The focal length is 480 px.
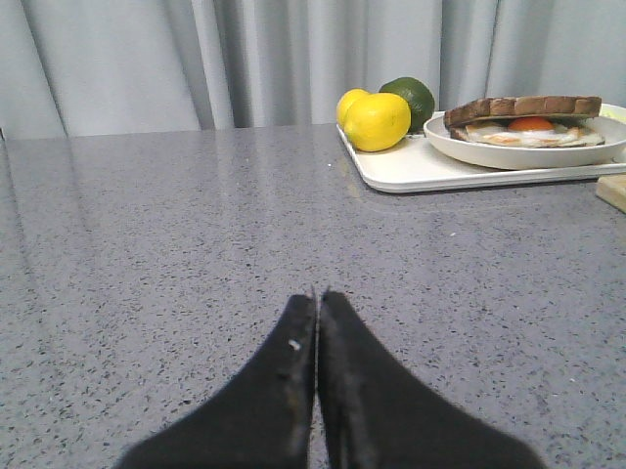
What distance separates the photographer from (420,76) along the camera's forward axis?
0.692 m

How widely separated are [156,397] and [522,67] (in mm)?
698

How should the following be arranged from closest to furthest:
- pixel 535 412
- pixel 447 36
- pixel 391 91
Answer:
pixel 535 412 < pixel 391 91 < pixel 447 36

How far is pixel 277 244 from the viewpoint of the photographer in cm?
34.7

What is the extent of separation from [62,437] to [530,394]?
19.5 cm

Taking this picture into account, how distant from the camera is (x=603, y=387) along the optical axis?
0.206m

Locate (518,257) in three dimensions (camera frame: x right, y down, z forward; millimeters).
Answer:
(131, 29, 309)

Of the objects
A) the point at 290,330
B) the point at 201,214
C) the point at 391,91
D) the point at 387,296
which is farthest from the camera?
the point at 391,91

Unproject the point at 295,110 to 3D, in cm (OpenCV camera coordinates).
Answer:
(-2.8, -15.7, 73.9)

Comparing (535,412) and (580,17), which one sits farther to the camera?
(580,17)

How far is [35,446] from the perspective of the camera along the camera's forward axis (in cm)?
19.3

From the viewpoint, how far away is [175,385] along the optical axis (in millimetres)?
221

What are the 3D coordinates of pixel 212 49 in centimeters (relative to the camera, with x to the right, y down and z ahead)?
(-14.0, -22.7, 66.8)

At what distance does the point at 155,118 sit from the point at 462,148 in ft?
1.460

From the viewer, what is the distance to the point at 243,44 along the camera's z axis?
687 mm

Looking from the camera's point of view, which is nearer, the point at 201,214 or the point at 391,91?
the point at 201,214

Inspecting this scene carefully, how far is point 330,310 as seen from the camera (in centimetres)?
10.7

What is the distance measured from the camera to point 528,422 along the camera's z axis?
0.192m

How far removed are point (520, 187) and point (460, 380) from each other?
10.50 inches

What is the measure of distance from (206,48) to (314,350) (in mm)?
634

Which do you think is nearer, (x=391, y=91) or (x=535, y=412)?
(x=535, y=412)

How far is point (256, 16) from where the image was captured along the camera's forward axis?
2.160 feet

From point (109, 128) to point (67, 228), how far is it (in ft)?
1.110
